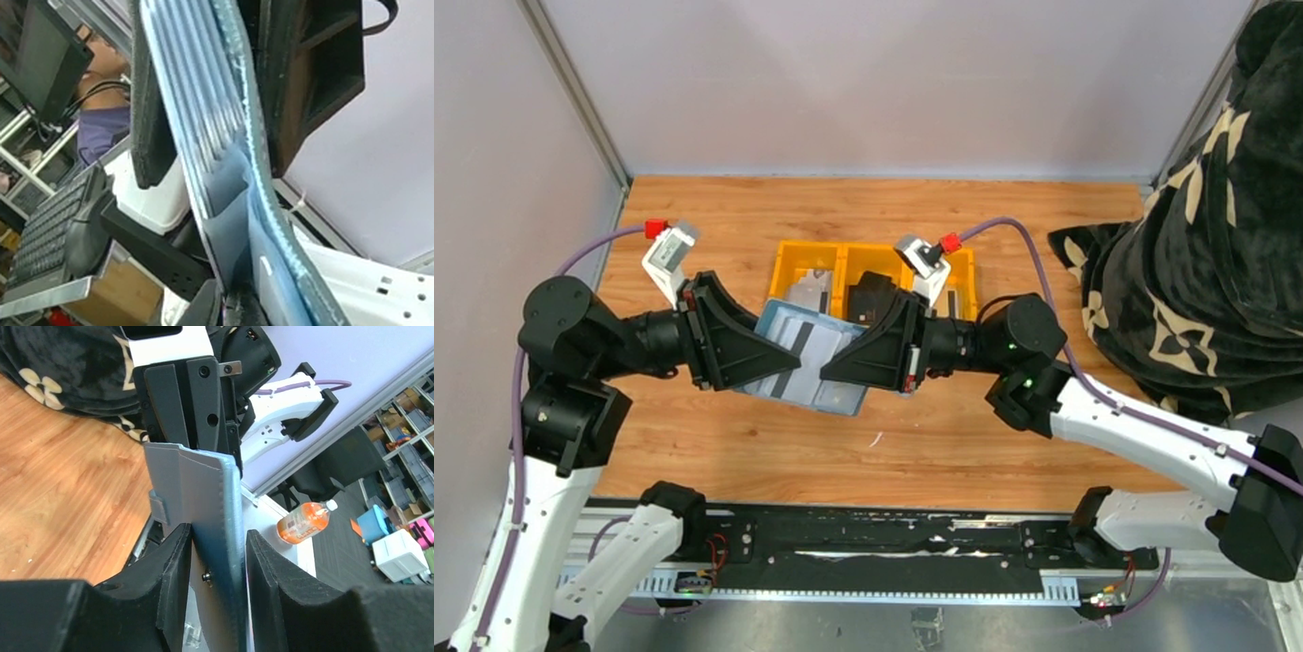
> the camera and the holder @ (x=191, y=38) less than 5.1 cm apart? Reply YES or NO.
NO.
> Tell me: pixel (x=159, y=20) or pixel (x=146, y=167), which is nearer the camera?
Pixel (x=159, y=20), by the look of it.
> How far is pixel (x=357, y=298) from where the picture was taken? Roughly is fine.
That's 45 cm.
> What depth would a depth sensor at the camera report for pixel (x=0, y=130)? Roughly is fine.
Its depth is about 452 cm.
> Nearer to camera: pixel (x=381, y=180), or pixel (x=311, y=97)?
Pixel (x=311, y=97), it seems.
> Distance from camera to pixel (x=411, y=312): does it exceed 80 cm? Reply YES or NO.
NO.
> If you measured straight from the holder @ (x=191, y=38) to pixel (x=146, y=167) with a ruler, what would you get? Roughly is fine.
Close to 5 cm.
